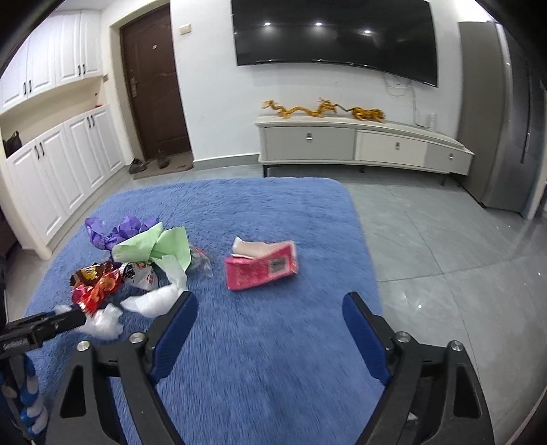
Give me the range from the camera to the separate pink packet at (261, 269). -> 203 millimetres
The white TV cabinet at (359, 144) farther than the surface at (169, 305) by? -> 1026 millimetres
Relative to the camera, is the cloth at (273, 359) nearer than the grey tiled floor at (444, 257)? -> Yep
